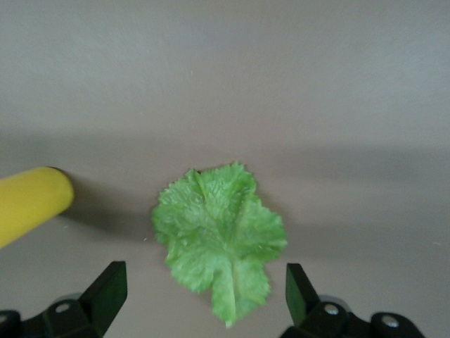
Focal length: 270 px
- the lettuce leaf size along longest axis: 152 millimeters
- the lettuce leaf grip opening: 107 millimeters
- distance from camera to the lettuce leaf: 253 millimeters
